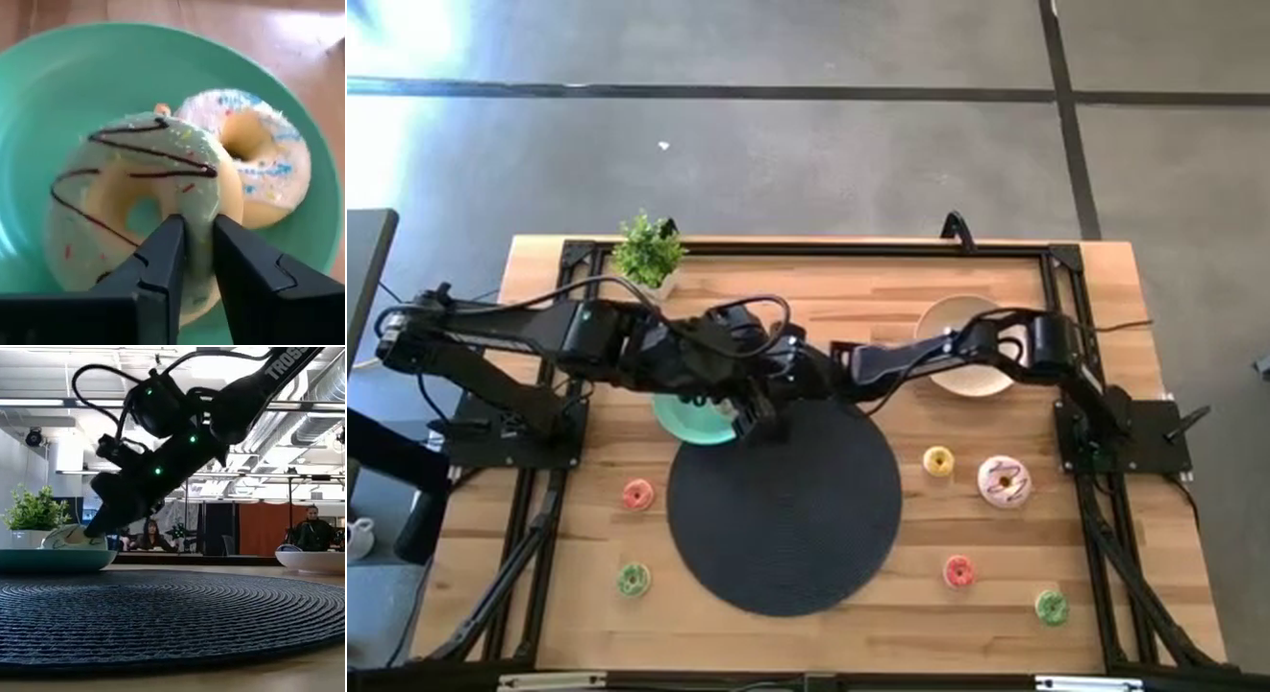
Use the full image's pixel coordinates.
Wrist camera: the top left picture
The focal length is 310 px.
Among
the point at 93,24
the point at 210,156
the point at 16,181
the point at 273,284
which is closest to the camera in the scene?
the point at 273,284

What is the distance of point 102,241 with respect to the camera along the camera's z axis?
104 mm

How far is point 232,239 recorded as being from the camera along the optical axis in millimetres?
83

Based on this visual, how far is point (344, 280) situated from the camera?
0.529ft

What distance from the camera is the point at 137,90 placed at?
0.197 meters

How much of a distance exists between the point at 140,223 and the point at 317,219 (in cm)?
9.1

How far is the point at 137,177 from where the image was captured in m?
0.109

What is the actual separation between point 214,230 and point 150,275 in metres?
0.038

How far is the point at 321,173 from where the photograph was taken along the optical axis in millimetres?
165

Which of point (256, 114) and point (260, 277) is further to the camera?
point (256, 114)

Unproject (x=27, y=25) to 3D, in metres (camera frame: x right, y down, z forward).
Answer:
(-0.105, -0.106, 0.223)

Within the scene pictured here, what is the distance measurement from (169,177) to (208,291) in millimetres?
38

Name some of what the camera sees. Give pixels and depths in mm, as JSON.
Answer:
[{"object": "white donut", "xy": [257, 168], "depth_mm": 144}, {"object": "pale green donut", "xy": [133, 206], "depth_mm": 117}, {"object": "mint-green plate", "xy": [4, 125], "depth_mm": 164}]

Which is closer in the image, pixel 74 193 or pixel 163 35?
pixel 74 193

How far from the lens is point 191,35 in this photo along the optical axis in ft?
0.675

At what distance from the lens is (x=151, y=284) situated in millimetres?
60

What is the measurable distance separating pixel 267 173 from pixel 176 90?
0.290ft

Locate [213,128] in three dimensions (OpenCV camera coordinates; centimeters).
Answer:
(1.9, -2.1, 14.6)
